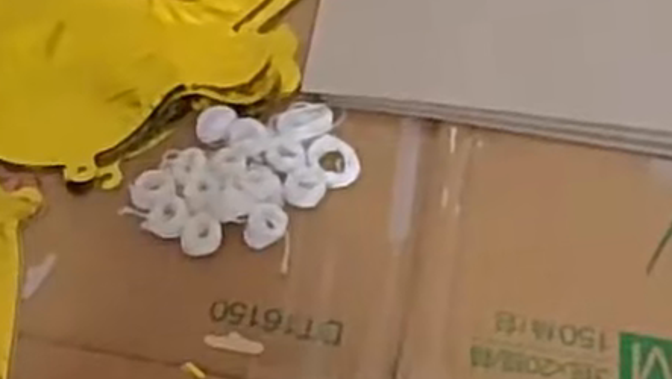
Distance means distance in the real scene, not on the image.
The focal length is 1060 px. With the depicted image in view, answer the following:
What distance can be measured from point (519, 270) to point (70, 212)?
0.227 m

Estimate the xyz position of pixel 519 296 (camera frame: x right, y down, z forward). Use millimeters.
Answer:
(86, 51, 517)

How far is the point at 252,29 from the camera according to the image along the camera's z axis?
0.610 meters

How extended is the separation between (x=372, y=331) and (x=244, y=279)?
0.218 feet

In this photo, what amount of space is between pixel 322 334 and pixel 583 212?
148 mm

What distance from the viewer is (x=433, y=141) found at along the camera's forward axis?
0.571 m

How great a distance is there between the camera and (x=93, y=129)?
558 mm

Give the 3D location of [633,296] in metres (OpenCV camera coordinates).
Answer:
(0.138, 0.051, 0.518)

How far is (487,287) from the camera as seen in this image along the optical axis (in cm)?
52.0

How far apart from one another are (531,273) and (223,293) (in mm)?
149

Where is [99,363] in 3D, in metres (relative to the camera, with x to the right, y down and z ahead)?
(-0.110, 0.081, 0.481)

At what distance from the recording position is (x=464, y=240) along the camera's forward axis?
1.754 ft

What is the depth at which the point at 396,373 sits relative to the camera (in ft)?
1.607

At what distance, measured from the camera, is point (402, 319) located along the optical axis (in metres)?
0.508

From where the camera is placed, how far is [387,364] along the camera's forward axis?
1.616 feet

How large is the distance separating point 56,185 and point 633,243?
11.45 inches

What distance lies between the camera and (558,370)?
0.493 metres

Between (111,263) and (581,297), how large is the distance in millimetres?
227
